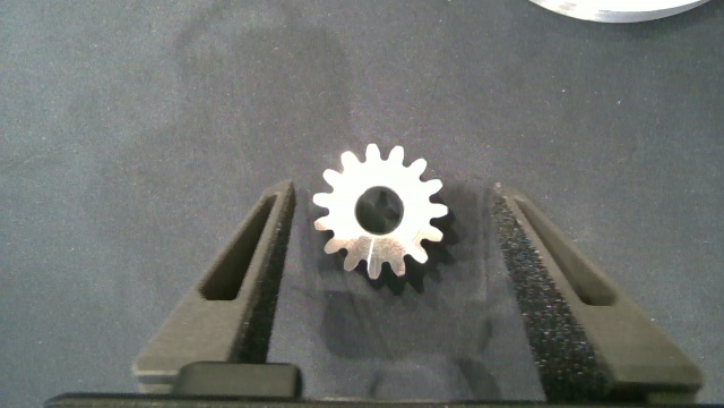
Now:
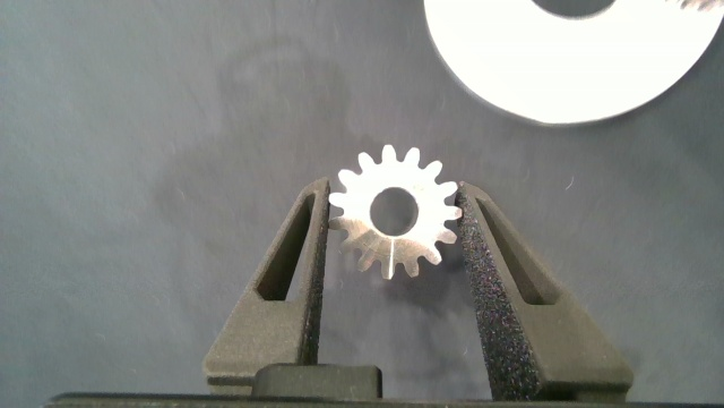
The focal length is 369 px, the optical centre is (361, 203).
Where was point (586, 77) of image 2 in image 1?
out of view
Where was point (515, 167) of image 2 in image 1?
[550, 83]
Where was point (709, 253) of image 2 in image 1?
out of view
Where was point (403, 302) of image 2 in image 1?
hidden
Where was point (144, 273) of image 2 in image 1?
[57, 214]
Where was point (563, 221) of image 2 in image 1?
[609, 154]
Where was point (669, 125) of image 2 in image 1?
out of view
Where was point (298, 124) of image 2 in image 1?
[268, 19]
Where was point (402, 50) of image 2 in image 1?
out of view
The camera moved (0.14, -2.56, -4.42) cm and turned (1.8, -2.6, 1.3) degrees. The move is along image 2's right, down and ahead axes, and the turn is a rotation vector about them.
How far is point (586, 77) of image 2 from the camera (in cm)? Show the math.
In image 1: out of view, so can't triangulate
Depth by eye ≈ 17.9 cm
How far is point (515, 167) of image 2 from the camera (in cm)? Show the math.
In image 1: (550, 83)
Lens distortion: small
With the camera's turn undone = (550, 83) rotated by (-1.8, 2.6, -1.3) degrees = (567, 88)
Shift in y = 88 - 167 = -79 px
Pixels from centre = 88 - 203 = -115 px
Depth = (focal length * move down - pixels from centre * move ahead) / shift = (369 * (-2.56) - (-115) * (-4.42)) / (-79) = (-944.64 - 508.3) / (-79) = -1452.94 / (-79) = 18.4 cm
